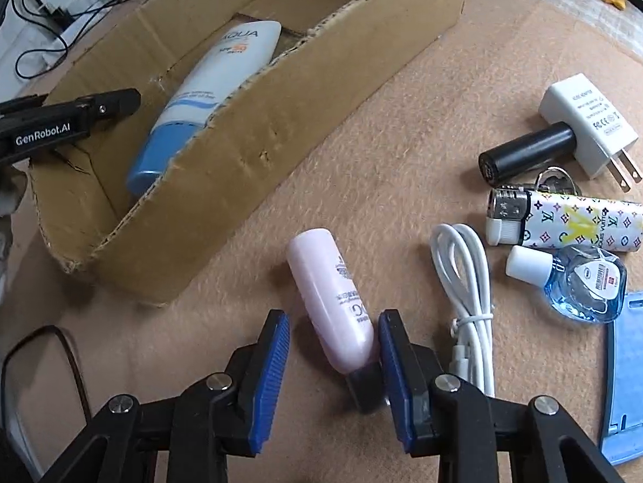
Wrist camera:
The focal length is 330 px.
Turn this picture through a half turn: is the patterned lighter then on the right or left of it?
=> left
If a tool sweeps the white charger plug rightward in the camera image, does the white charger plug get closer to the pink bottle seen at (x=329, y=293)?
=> no
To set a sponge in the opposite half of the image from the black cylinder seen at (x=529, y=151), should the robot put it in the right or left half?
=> left
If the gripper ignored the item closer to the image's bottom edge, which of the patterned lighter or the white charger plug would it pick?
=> the white charger plug
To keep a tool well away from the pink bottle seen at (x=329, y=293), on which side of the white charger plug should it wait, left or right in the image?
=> right
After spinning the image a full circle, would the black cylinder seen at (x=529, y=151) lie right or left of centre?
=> right
